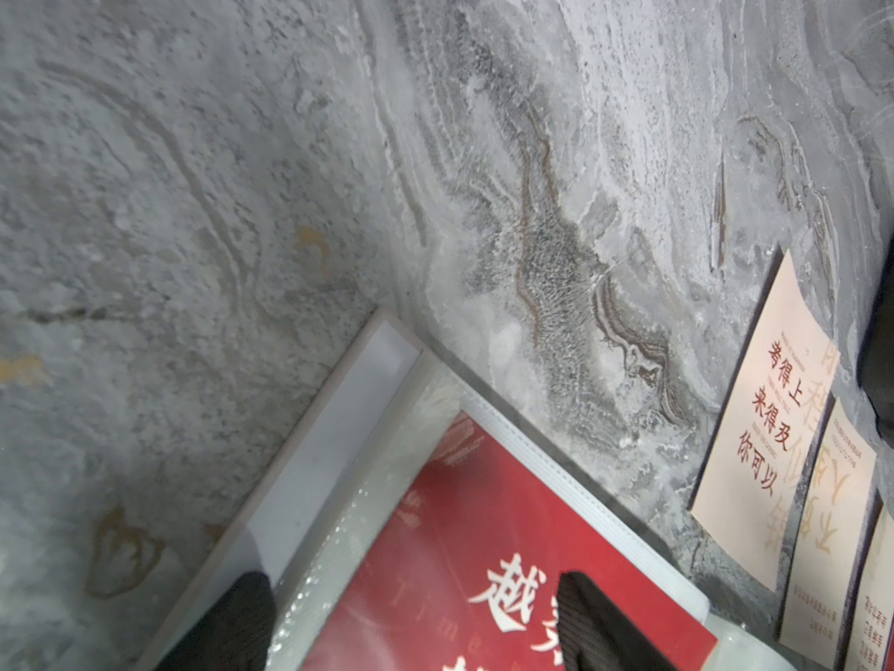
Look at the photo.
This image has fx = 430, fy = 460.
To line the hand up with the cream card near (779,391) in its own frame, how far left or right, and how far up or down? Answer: right 20 cm; down 3 cm
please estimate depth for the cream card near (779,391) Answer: 23 cm
